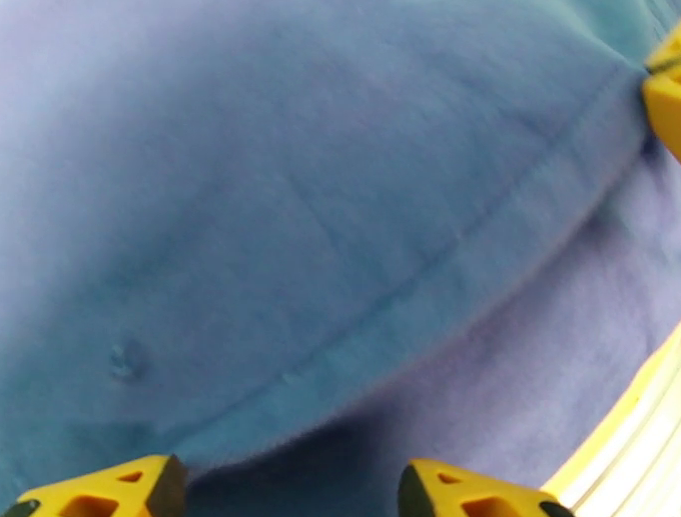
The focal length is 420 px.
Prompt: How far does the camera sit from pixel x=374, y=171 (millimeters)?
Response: Somewhere near 122 mm.

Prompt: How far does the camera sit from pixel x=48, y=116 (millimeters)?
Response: Somewhere near 111 mm.

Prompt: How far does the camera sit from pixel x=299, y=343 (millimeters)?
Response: Somewhere near 110 mm.

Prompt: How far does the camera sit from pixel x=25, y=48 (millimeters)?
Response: Somewhere near 116 mm.

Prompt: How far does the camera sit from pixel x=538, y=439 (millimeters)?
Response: Somewhere near 118 mm.

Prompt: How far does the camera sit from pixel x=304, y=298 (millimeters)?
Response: Somewhere near 112 mm.

